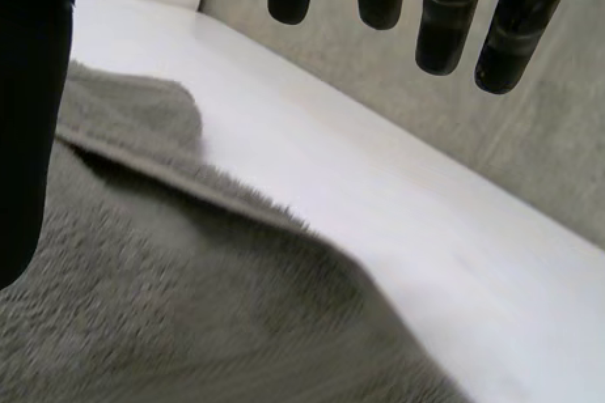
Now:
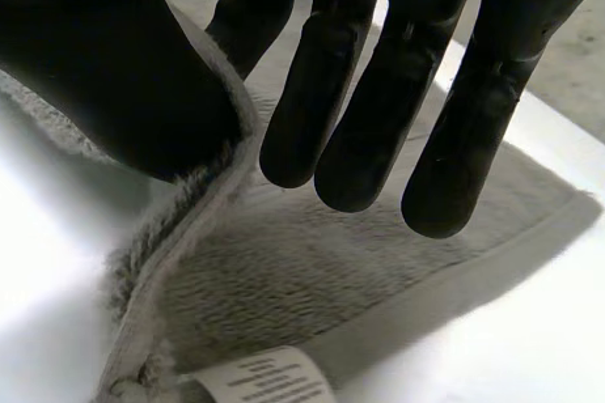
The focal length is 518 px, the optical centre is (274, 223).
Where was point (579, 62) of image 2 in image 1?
out of view
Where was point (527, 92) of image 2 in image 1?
out of view
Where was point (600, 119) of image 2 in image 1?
out of view
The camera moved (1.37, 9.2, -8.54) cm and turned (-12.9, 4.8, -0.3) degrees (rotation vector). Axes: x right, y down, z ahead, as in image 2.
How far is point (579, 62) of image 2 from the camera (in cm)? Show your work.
Match in image 1: out of view, so can't triangulate
Estimated depth: about 56.5 cm
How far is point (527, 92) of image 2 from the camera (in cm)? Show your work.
Match in image 1: out of view, so can't triangulate
Estimated depth: about 59.9 cm
